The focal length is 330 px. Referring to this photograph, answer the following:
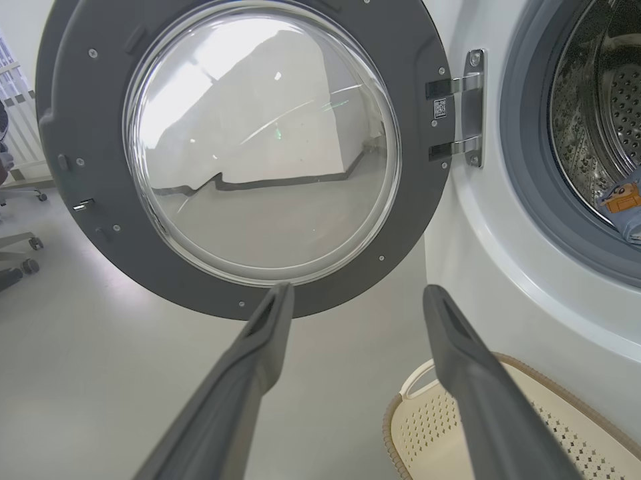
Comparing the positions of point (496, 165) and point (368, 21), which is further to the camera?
point (496, 165)

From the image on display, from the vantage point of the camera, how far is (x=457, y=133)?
15.49 inches

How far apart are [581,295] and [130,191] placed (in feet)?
1.691

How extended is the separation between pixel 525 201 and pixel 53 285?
58.48 inches

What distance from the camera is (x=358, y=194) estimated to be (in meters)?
0.389

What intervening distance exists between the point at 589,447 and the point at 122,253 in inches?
23.12

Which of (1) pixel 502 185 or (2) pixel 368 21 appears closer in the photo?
(2) pixel 368 21

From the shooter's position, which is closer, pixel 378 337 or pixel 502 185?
pixel 502 185

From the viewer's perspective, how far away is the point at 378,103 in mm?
348

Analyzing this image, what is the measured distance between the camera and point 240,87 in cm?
32.4

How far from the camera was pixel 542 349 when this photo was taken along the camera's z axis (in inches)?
15.84

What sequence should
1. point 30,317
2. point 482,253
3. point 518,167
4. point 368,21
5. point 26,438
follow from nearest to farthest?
point 368,21 → point 518,167 → point 482,253 → point 26,438 → point 30,317

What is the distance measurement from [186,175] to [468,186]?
36.0cm

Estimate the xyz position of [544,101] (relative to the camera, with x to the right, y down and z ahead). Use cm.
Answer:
(26.3, -16.3, 35.2)

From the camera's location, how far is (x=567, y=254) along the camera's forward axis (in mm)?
348

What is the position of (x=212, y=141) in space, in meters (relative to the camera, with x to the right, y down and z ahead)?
(-0.110, -0.102, 0.341)

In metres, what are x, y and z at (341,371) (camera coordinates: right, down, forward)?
(0.043, 0.262, 0.638)

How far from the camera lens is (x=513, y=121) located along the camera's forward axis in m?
0.352

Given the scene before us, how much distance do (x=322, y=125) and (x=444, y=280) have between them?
355 millimetres

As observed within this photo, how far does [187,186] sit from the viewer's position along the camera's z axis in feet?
1.173

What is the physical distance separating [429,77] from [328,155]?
0.143 meters

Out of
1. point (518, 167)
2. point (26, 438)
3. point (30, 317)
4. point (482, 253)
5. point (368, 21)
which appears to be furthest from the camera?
point (30, 317)

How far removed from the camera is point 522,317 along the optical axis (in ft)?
1.362
